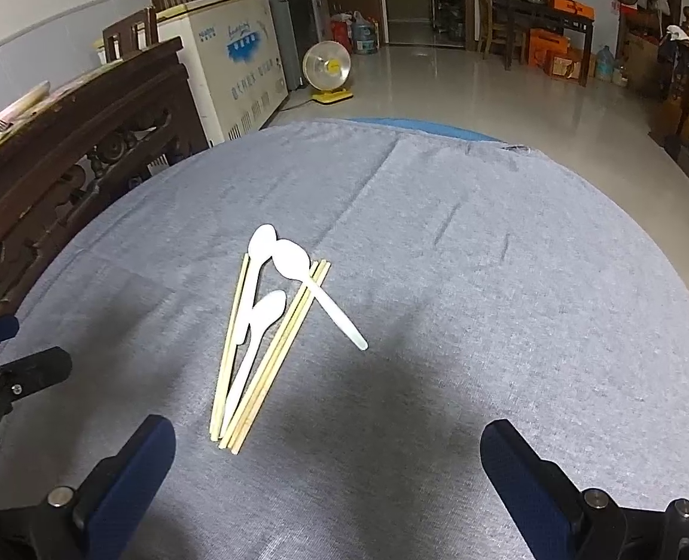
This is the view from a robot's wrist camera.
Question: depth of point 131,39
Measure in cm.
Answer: 94.5 centimeters

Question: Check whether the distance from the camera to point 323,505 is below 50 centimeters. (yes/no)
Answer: yes

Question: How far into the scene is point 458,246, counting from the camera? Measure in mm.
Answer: 356 millimeters

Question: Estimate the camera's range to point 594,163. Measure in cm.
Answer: 165.3 centimeters

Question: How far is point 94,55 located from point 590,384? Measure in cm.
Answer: 219.0 centimeters

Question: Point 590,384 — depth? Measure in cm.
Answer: 24.1 centimeters

